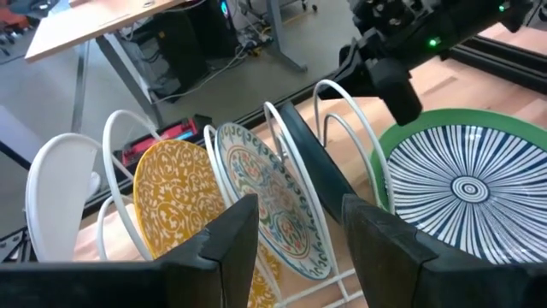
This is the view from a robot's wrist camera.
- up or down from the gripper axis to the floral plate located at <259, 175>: down
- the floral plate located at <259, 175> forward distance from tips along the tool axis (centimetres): 16.3
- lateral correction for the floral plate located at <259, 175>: left
